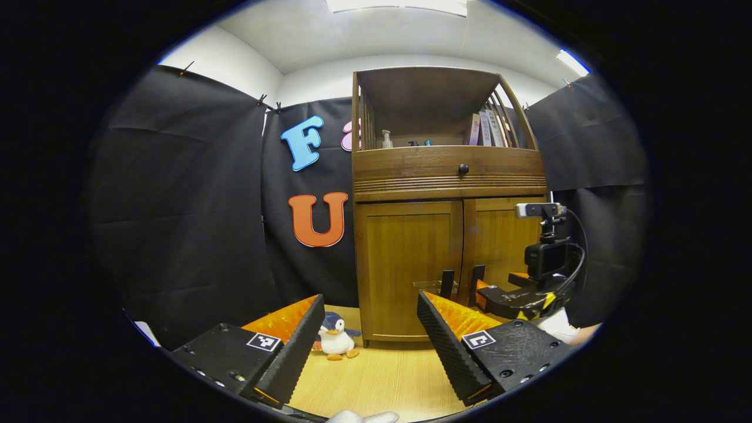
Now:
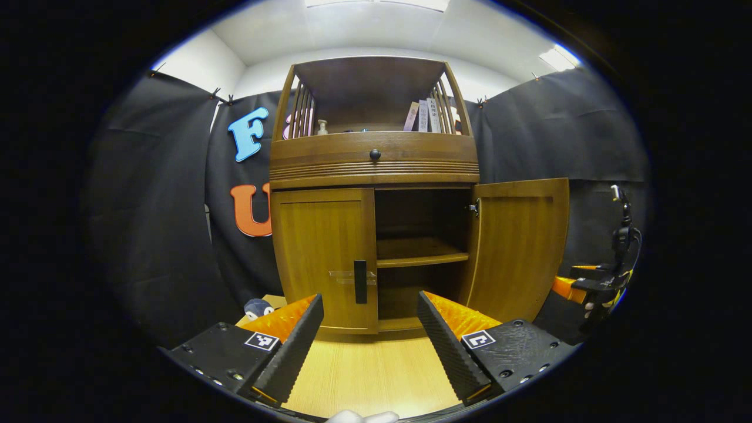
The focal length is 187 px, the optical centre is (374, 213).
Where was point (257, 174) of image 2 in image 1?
[317, 185]
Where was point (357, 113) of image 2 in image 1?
[418, 124]
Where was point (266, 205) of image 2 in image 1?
[328, 216]
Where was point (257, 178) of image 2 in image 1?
[318, 188]
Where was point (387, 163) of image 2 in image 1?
[473, 177]
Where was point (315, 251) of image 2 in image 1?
[402, 263]
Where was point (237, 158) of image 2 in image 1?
[294, 168]
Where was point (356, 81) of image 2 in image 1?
[417, 92]
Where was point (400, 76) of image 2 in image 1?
[458, 87]
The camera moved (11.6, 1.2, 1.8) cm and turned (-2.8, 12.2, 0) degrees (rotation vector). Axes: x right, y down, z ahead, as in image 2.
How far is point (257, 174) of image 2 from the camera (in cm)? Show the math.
In image 1: (317, 185)
Lens distortion: too large to triangulate
Depth by eye ≈ 76.3 cm
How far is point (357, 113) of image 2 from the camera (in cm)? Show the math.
In image 1: (418, 124)
Lens distortion: too large to triangulate
Depth by eye ≈ 73.9 cm
